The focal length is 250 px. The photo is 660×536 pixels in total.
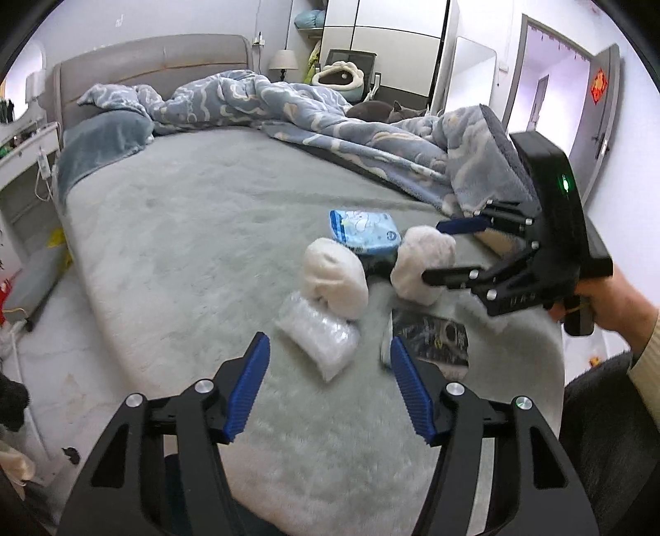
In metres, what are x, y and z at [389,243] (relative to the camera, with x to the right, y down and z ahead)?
(0.066, -0.031, 0.266)

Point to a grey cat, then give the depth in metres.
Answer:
[380,111], 0.711 metres

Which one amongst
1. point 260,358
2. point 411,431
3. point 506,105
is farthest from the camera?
point 506,105

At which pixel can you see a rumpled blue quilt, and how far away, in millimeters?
[330, 116], 549 millimeters

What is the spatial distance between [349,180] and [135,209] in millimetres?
395

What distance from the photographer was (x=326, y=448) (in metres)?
0.141

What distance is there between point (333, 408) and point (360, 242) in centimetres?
16.8

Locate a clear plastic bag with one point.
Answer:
[318,336]

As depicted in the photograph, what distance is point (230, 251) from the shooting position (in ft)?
0.894

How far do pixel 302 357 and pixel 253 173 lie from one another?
380 mm

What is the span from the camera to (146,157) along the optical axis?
52.3 cm

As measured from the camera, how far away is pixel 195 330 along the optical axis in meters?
0.198

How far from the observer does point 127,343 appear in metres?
0.188

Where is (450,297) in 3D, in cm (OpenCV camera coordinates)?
(13.4, 2.7, 25.4)

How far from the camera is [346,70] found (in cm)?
148.9

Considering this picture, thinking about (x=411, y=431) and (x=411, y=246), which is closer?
(x=411, y=431)

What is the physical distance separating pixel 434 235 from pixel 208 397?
216 mm

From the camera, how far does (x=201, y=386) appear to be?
67 mm

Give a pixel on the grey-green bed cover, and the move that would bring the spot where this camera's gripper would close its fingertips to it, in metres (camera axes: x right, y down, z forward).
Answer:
[186, 231], offset (-0.186, -0.089, 0.163)

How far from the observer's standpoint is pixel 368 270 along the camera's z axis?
0.257 meters

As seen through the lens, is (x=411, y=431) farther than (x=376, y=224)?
No
